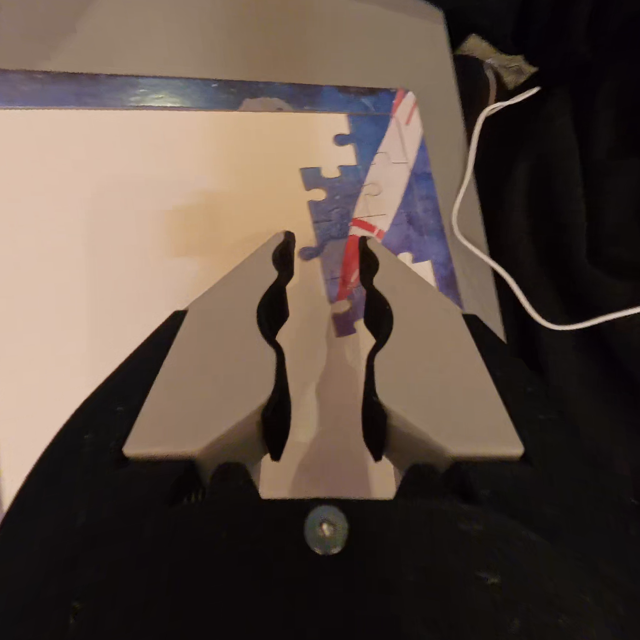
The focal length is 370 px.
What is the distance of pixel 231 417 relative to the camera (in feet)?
0.236

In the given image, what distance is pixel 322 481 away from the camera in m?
0.170

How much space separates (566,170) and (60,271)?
0.254 metres

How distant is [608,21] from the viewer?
0.661 ft

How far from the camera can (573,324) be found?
189mm

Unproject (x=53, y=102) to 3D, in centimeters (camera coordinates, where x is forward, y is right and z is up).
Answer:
(13.8, -10.3, 8.5)

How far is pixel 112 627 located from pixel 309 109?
189 millimetres

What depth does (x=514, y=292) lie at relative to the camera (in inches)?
8.49

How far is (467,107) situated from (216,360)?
249 millimetres

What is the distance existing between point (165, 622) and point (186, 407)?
1.31 inches

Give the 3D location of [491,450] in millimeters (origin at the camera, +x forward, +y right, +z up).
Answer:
(66, 30, -22)

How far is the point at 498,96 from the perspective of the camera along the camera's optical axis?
263 mm

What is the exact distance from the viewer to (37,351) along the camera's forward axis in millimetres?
136

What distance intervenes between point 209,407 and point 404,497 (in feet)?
0.125

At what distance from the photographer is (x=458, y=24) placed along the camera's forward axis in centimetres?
22.3

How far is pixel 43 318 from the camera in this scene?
13.6cm

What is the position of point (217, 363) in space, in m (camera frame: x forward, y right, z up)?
(0.083, -0.022, -0.008)
